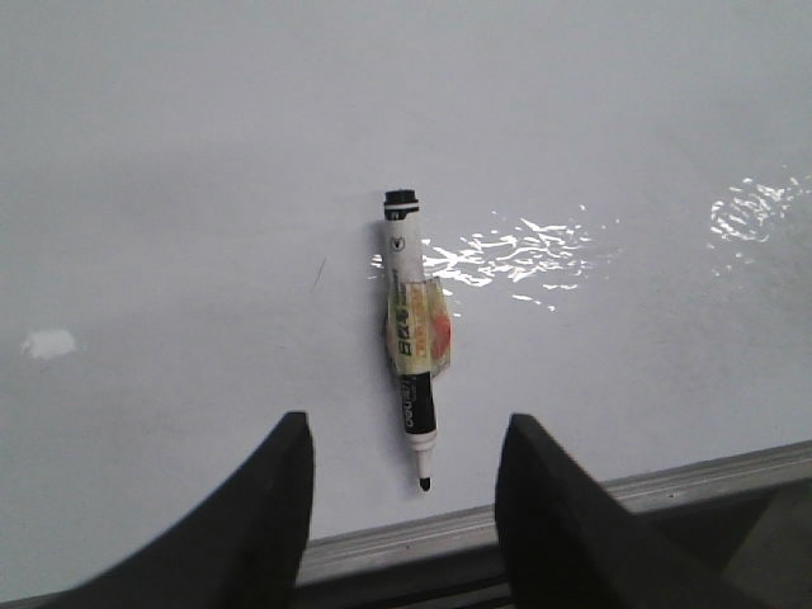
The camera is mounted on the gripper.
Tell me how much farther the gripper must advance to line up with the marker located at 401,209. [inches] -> 5.8
